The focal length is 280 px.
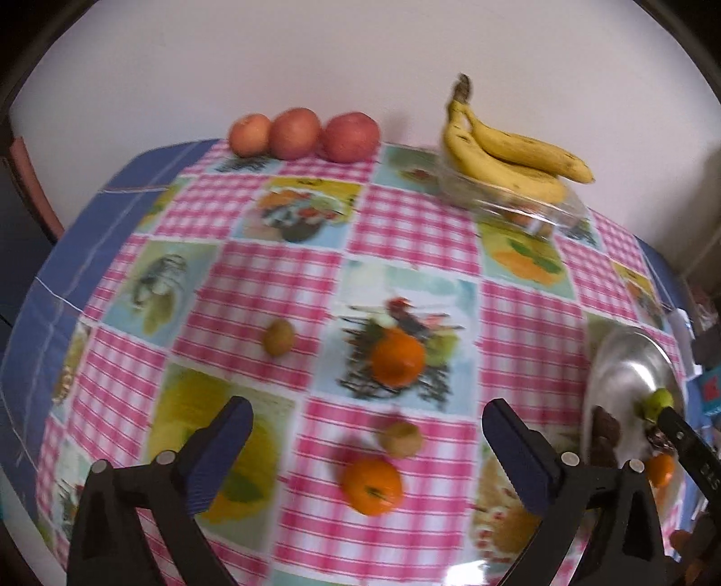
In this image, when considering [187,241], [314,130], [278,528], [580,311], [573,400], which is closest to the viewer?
[278,528]

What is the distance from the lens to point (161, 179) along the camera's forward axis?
1.046 feet

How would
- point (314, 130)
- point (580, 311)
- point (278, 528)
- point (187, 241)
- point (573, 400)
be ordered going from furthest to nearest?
point (314, 130) → point (187, 241) → point (580, 311) → point (573, 400) → point (278, 528)

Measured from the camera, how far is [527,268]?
0.244 metres

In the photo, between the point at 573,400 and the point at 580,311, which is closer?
the point at 573,400

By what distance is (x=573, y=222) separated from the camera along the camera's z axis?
231 mm

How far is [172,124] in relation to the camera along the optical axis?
0.350 m

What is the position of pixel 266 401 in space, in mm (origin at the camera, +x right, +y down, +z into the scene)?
(-69, 59, 177)

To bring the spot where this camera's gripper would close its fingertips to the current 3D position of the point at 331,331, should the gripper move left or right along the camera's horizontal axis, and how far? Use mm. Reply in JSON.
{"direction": "left", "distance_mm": 25}

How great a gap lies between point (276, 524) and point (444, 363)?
164 millimetres

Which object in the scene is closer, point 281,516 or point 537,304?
point 281,516

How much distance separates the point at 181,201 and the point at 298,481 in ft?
1.126

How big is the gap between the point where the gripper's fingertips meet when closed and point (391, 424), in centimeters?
6.0

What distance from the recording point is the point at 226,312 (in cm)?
20.8

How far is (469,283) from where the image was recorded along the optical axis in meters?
0.229

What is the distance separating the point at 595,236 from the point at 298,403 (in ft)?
1.508

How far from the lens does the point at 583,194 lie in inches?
13.01

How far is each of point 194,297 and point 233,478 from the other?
0.511ft

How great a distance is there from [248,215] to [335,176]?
0.118 m

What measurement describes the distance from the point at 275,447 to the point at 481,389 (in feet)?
0.497

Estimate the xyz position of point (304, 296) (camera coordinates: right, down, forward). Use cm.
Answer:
(-4.8, -1.7, 21.8)

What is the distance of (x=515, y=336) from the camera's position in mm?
209

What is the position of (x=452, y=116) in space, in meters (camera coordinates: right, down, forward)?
(0.092, -0.212, 0.226)

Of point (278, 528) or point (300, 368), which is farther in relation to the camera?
point (300, 368)

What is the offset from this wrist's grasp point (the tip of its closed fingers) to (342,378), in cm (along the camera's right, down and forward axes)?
(-1.6, 0.8, 5.8)

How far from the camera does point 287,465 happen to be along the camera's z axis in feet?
0.514

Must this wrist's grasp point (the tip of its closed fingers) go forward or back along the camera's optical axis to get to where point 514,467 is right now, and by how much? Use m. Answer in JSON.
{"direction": "back", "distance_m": 0.056}
